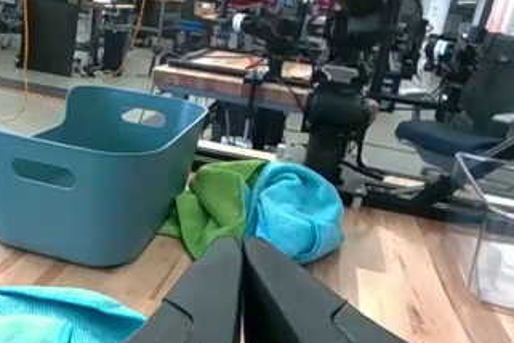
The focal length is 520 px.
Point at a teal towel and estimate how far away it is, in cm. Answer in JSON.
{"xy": [295, 217], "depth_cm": 53.9}
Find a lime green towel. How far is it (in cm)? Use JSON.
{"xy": [210, 209], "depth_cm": 55.0}
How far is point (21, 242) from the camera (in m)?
0.490
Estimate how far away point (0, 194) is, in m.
0.475
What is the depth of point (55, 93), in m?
5.093
